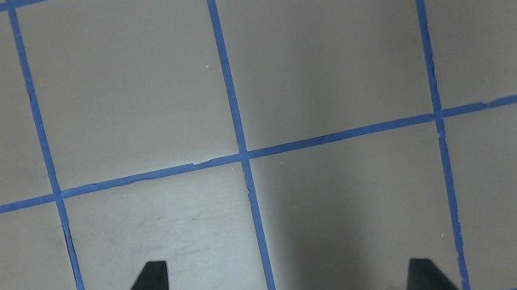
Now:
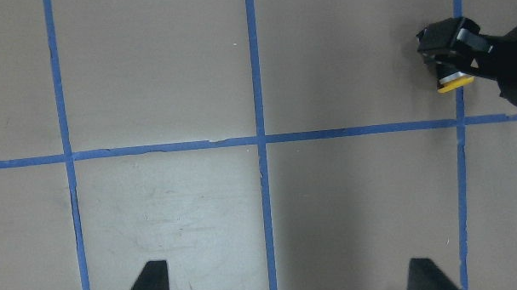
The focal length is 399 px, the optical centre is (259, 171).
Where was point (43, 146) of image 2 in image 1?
[32, 188]
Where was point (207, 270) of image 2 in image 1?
out of view
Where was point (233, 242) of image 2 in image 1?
[229, 261]
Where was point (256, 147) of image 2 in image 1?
[240, 164]
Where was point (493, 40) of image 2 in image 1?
moved
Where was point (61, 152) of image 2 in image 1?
[50, 192]
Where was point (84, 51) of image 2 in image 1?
[62, 91]
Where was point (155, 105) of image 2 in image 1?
[136, 135]
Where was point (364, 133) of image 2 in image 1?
[345, 138]
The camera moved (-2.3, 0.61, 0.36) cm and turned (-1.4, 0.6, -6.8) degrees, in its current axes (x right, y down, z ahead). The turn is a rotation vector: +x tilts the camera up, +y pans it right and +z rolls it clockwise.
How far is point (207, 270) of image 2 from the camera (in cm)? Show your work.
In image 1: out of view, so can't triangulate
Depth ≈ 50.5 cm
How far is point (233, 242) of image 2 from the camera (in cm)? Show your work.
In image 1: (229, 261)
Lens distortion: small
Corrected for the turn = (229, 261) rotated by (1.4, -0.6, 6.8) degrees = (215, 247)
Disparity in x = 215 - 233 = -18 px
Pixels from centre = 215 - 259 = -44 px
Depth = (focal length * move right - pixels from centre * move ahead) / disparity = (399 * (-2.3) - (-44) * 0.36) / (-18) = (-917.7 - (-15.84)) / (-18) = -901.86 / (-18) = 50.1 cm
